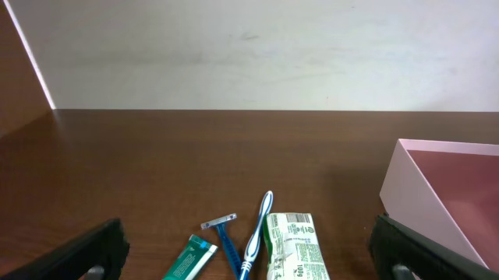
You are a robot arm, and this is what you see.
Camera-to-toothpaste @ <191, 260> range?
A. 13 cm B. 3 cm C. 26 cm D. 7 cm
C. 26 cm
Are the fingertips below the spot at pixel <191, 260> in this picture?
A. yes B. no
B. no
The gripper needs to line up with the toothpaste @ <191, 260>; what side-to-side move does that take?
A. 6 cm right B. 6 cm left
B. 6 cm left
